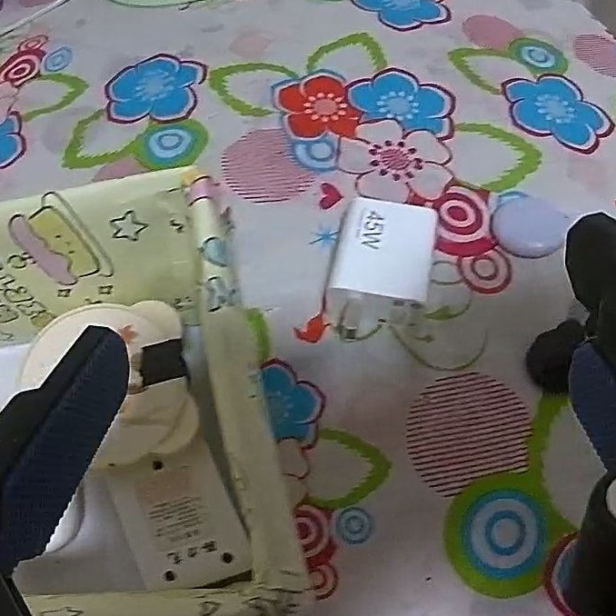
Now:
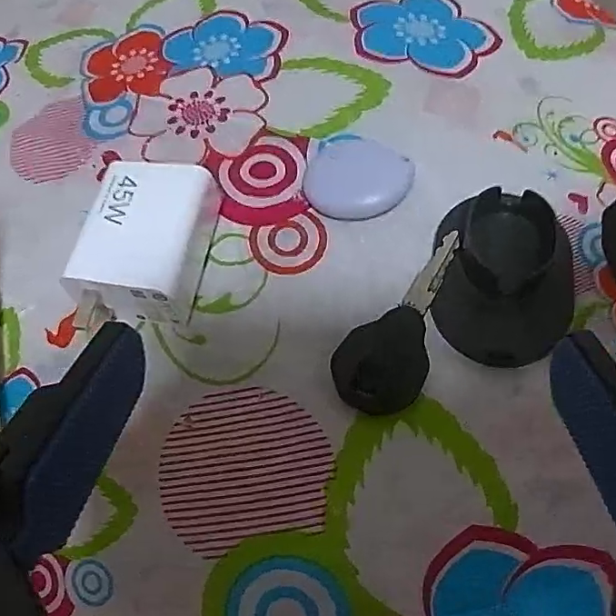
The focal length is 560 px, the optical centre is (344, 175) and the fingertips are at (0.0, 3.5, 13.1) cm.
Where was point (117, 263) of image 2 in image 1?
[379, 279]
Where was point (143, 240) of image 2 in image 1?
[398, 262]
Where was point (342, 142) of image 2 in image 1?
[515, 197]
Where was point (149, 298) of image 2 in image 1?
[406, 306]
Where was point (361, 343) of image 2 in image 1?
[546, 345]
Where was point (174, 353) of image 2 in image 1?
[411, 348]
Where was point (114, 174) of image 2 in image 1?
[361, 208]
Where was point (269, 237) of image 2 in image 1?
[471, 265]
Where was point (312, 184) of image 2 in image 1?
[498, 228]
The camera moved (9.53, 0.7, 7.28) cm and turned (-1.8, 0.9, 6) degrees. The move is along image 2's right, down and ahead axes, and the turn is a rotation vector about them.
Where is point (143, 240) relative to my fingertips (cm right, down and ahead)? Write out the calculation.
Match in image 1: (398, 262)
Lens distortion: small
Without the rotation = (398, 262) rotated by (1.8, -0.9, -6) degrees = (397, 238)
Parallax in x = 397 - 143 = 254 px
Pixels from centre = 397 - 344 = 53 px
Depth = (focal length × move right - pixels from centre × move ahead) / parallax = (560 × 9.53 - 53 × 7.28) / 254 = (5336.8 - 385.84) / 254 = 4950.96 / 254 = 19.5 cm
Right of the camera ≈ -7.4 cm
Down from the camera ≈ 2.4 cm
Offset = (right, down, depth) - fingertips = (-7.4, 2.4, 19.5) - (0.0, 3.5, 13.1) = (-7.4, -1.1, 6.4) cm
Would the fingertips close on that exact spot? no
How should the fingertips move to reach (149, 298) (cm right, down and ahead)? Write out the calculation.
Match in image 1: (406, 306)
Lens distortion: noticeable, but triangulation still works here
Without the rotation = (406, 306) rotated by (1.8, -0.9, -6) degrees = (409, 281)
Parallax in x = 409 - 149 = 260 px
Pixels from centre = 409 - 344 = 65 px
Depth = (focal length × move right - pixels from centre × move ahead) / parallax = (560 × 9.53 - 65 × 7.28) / 260 = (5336.8 - 473.2) / 260 = 4863.6 / 260 = 18.7 cm
Right of the camera ≈ -6.9 cm
Down from the camera ≈ 4.4 cm
Offset = (right, down, depth) - fingertips = (-6.9, 4.4, 18.7) - (0.0, 3.5, 13.1) = (-6.9, 0.9, 5.6) cm
Would the fingertips close on that exact spot? no
